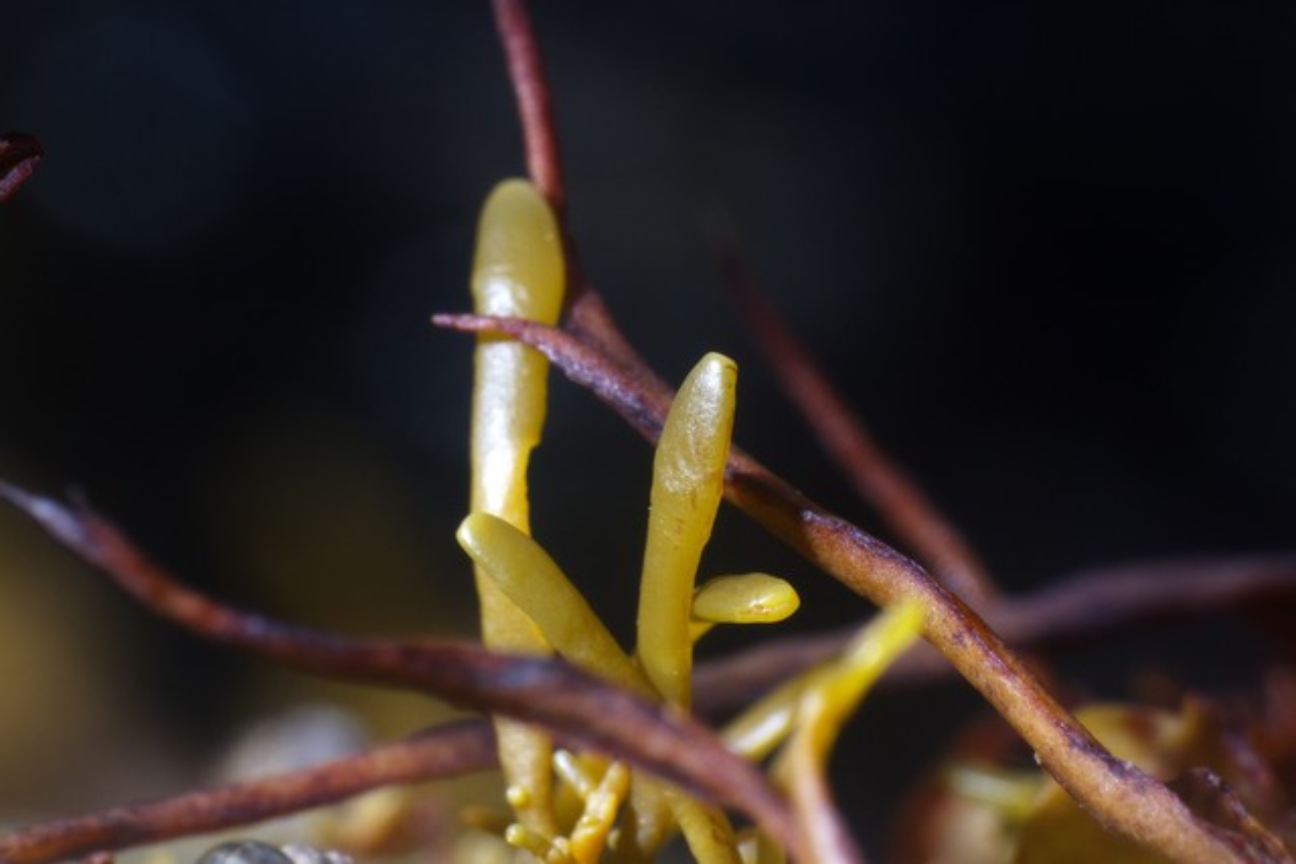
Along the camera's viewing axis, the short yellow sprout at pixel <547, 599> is 2 in out.
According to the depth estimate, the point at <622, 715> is 2 in from the camera.
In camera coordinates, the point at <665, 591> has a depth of 2 in.
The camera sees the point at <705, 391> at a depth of 2 in.
